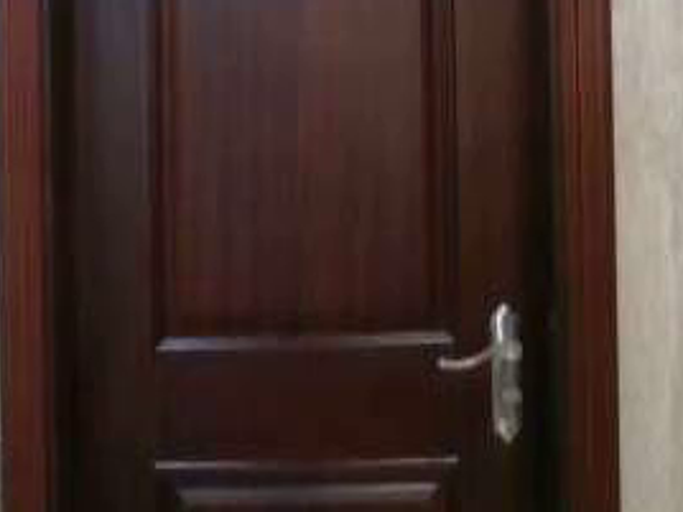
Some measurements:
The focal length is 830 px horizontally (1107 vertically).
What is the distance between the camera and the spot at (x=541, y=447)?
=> about 1.229 metres
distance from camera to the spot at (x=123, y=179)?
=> about 1.240 metres
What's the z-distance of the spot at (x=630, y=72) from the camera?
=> about 1.178 metres
